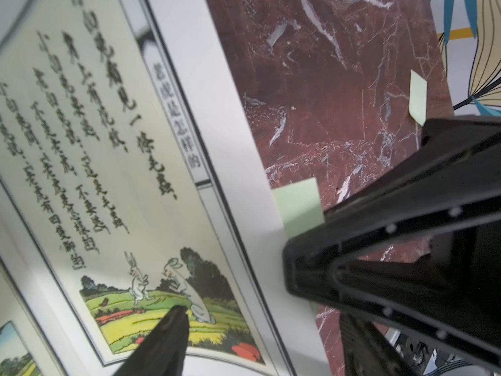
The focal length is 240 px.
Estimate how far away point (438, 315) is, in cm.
7.1
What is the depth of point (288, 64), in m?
0.239
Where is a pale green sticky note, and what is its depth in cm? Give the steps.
Location: (419, 85)
Edges: (417, 122), (418, 75)
Apparent span = sqrt((418 - 417)^2 + (122 - 75)^2) = 47 px
Actual span ≈ 7.4 cm
Depth = focal length * actual span / apparent span = 240 * 7.4 / 47 = 37.8 cm
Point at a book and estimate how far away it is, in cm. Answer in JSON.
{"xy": [85, 122], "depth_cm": 7.3}
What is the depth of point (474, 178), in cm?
6.2
